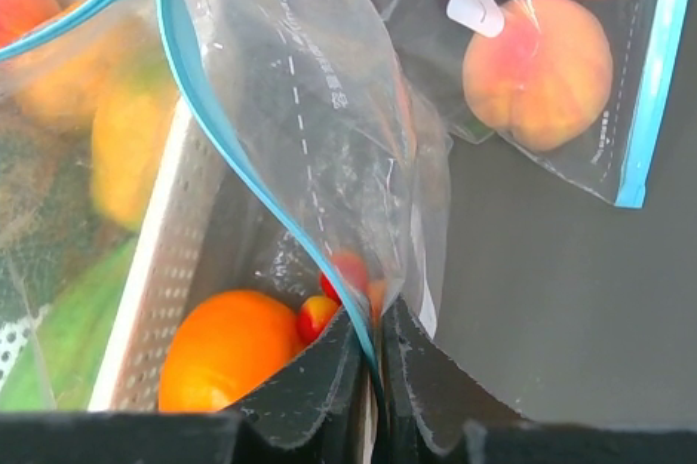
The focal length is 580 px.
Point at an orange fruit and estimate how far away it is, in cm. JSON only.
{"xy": [236, 338], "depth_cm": 27.2}
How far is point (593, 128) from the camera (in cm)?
29.1
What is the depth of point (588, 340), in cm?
30.3
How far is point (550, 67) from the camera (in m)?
0.264
